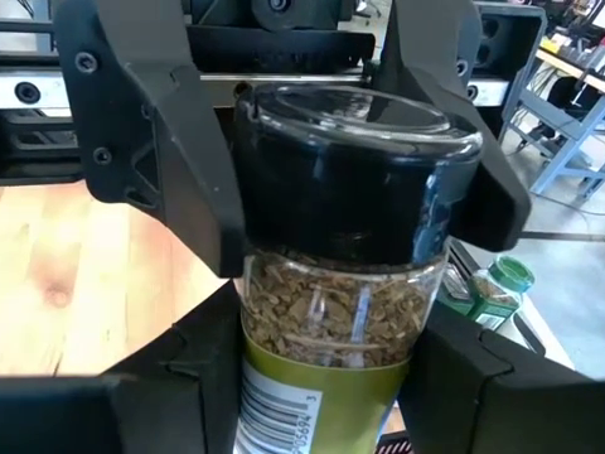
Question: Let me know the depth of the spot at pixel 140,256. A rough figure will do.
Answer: 44 centimetres

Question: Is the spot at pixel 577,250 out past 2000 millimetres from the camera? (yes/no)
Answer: yes

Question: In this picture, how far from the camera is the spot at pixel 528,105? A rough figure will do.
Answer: 330 centimetres

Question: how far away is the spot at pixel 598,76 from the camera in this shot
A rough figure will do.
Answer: 284 centimetres

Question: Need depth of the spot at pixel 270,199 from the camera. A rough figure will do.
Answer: 6 centimetres

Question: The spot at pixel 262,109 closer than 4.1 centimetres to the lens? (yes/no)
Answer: no

